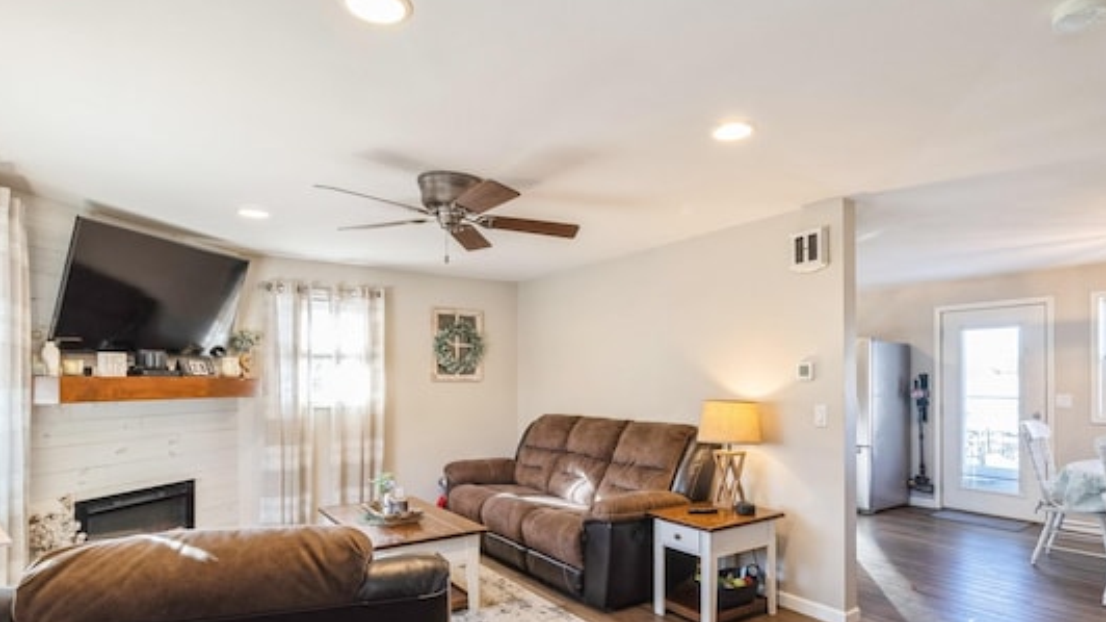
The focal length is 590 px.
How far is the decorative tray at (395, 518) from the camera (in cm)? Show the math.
Endpoints: (362, 510), (421, 518)
Actual span ≈ 35.5 cm
Span in the image = √((421 - 362)² + (518 - 510)²) = 60 px
Distance from the camera = focal length · actual span / span in the image = 590 · 35.5 / 60 = 349.1 cm
